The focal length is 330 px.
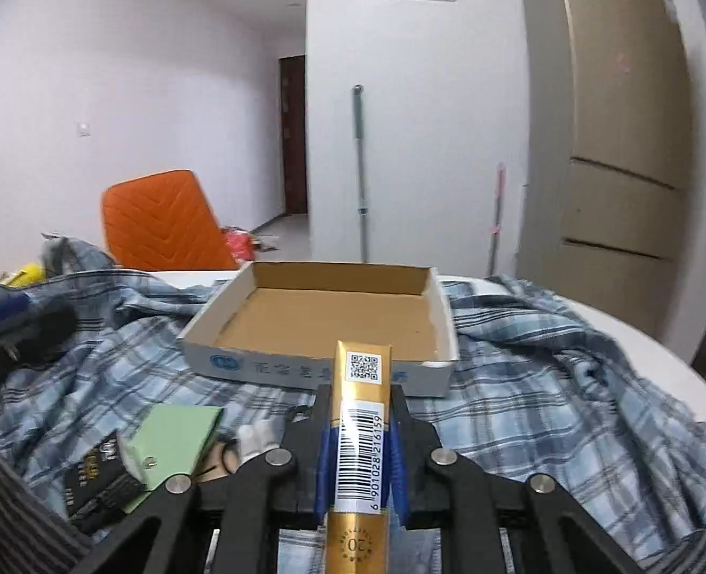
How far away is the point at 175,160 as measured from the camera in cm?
212.9

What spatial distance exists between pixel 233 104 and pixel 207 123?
521 mm

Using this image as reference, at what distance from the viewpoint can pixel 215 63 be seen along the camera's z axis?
2.327 meters

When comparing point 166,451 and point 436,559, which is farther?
point 166,451

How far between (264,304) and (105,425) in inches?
9.54

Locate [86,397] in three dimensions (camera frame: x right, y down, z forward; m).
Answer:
(-0.255, 0.099, 0.222)

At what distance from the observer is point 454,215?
1.357 meters

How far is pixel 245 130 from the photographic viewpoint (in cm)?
308.4

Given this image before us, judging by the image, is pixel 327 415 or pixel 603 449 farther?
pixel 603 449

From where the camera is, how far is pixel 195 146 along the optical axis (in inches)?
92.21

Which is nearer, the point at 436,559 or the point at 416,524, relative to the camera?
the point at 416,524

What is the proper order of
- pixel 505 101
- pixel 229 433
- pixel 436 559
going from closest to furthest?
pixel 436 559 < pixel 229 433 < pixel 505 101

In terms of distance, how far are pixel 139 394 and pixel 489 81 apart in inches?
58.49

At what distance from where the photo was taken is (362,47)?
3.714 feet

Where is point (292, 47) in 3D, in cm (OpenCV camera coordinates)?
(-77.5, -310.1, 335.6)

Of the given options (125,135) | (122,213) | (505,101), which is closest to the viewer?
(122,213)

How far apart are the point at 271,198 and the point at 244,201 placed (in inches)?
26.85

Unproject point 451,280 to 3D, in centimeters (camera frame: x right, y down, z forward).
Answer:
(15.0, -1.2, 48.6)

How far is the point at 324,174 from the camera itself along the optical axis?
55.01 inches

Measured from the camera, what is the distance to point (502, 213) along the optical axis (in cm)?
130.5

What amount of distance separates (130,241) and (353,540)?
0.971 metres

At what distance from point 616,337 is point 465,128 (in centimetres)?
113.5

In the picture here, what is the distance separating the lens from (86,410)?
0.213m
